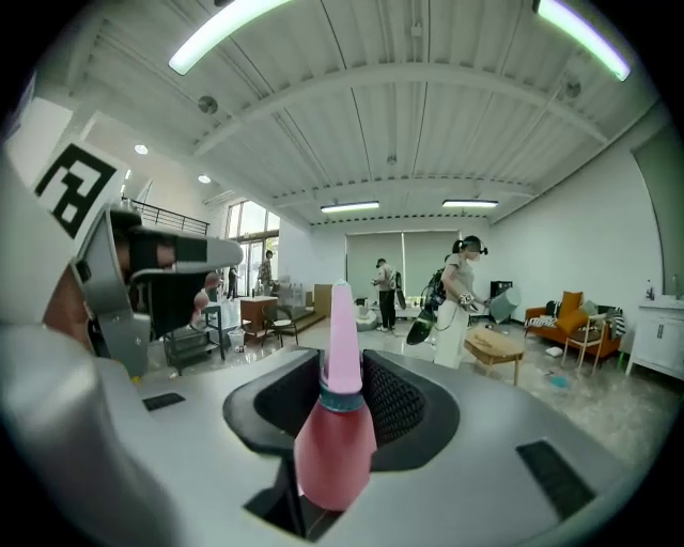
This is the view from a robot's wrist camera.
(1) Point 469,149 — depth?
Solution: Approx. 1.58 m.
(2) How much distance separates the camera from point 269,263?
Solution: Approx. 4.26 m.
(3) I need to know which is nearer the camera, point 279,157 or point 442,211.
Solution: Point 279,157.
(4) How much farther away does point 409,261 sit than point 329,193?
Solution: Approx. 1.56 m.
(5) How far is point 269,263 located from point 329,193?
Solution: Approx. 2.54 m.
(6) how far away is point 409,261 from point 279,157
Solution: Approx. 4.08 m.
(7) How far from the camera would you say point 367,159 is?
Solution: Approx. 2.15 m.
